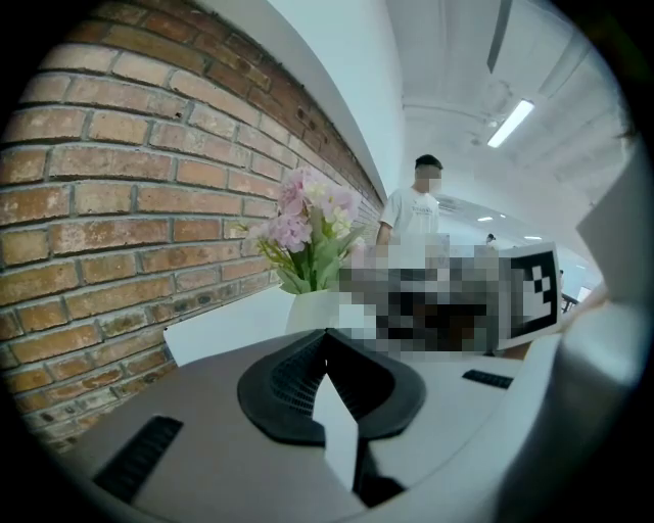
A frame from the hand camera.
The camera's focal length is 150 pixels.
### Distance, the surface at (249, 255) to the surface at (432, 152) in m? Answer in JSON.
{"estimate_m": 3.98}

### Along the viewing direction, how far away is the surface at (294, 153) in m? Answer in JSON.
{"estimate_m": 0.45}

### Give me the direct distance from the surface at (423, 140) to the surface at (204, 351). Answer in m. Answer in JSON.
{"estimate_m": 4.18}

